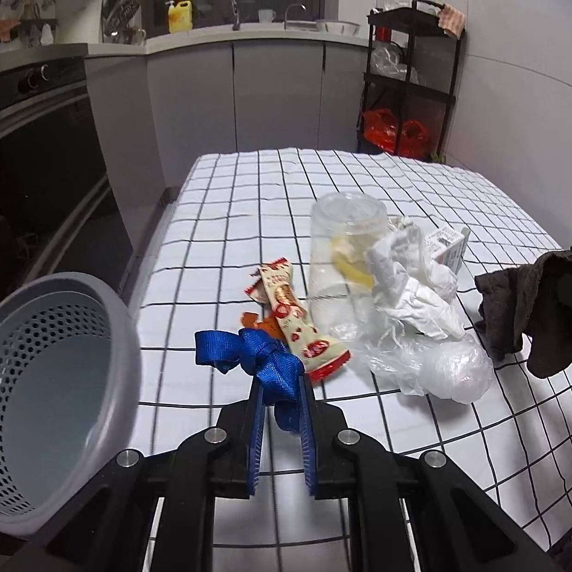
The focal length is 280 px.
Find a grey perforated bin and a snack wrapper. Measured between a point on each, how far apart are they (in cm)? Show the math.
Grey perforated bin: pixel (45, 389), depth ~ 27.5 cm
Snack wrapper: pixel (323, 354), depth ~ 18.3 cm
Gap in the image plane ~ 35.8 cm
Depth gap = 27.5 - 18.3 = 9.2 cm
Straight-line distance = sqrt(gap in the image plane**2 + depth gap**2) = sqrt(35.8**2 + 9.2**2) = 37.0 cm
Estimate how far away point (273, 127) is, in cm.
103.0
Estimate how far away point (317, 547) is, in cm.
12.1
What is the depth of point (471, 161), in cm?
66.7
